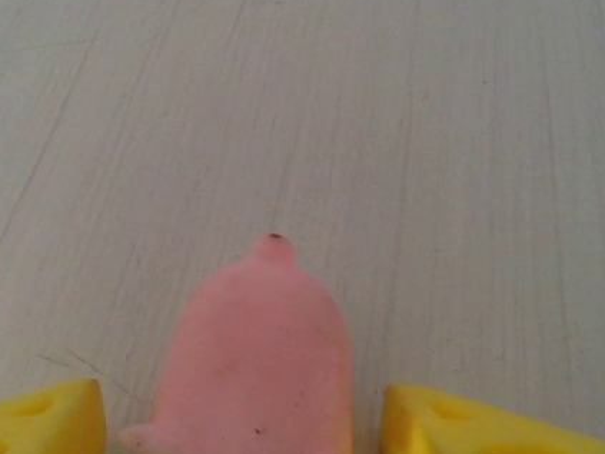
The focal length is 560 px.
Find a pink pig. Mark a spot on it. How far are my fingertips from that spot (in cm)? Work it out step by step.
Where the fingertips would meet: at (243, 409), depth ≈ 9.3 cm
Pink pig: at (245, 446), depth ≈ 7.2 cm
Ahead = object depth - fingertip depth = 7.2 - 9.3 = -2.1 cm
Right of the fingertips ≈ 0.0 cm
Down from the fingertips ≈ -0.4 cm
Total distance = √(ahead² + right² + down²) = √((-2.1)² + 0.0² + (-0.4)²) = 2.1 cm
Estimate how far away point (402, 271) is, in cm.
11.0
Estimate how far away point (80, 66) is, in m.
0.141
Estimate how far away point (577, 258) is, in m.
0.110
